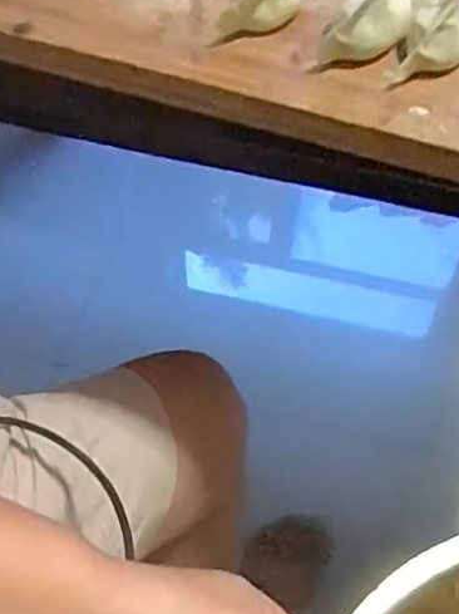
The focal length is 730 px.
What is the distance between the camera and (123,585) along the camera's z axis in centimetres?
27.9

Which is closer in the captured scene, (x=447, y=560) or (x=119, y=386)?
(x=447, y=560)

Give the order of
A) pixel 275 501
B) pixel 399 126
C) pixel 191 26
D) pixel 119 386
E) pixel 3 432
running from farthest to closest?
pixel 275 501 → pixel 119 386 → pixel 3 432 → pixel 191 26 → pixel 399 126

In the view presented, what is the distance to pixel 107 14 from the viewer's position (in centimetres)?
34.1

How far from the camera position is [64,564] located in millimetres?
278

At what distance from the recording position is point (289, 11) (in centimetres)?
33.3

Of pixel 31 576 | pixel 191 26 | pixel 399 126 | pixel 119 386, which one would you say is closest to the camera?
pixel 31 576

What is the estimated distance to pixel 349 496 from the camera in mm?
1081

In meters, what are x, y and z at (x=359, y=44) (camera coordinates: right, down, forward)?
(0.055, -0.111, 0.315)

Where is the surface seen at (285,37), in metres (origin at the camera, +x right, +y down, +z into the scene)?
(0.025, -0.120, 0.332)

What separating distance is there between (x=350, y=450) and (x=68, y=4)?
2.974 ft

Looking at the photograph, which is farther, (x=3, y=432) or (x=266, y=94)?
(x=3, y=432)

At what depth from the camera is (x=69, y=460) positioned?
455 millimetres

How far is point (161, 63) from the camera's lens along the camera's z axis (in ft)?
1.064

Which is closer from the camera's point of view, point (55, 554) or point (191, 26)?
point (55, 554)

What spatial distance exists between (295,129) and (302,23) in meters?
0.057

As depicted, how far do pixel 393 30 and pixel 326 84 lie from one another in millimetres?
39

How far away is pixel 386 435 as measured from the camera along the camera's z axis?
3.656 feet

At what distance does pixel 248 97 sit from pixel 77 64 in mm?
80

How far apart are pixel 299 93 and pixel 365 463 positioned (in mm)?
875

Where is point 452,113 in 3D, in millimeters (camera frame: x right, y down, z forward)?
(94, -81, 309)

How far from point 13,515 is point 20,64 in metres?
0.201

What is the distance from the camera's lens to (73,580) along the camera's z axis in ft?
0.904
